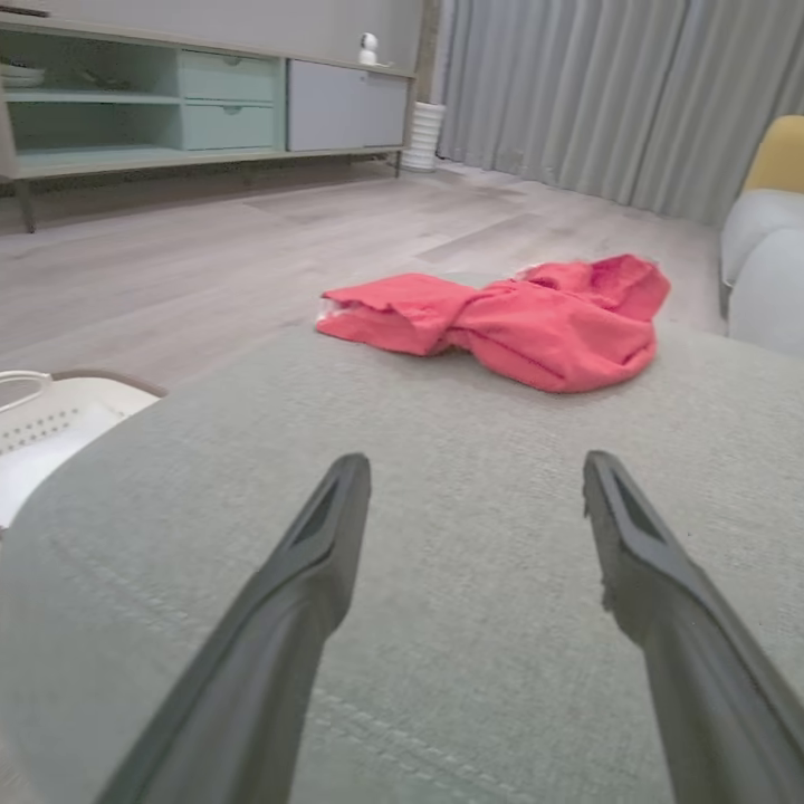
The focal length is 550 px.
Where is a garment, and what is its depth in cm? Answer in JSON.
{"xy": [518, 318], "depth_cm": 33.6}
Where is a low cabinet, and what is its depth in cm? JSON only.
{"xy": [149, 94], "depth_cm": 159.1}
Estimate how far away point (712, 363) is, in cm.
41.7
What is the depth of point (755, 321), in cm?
105.1
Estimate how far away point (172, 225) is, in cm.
164.8
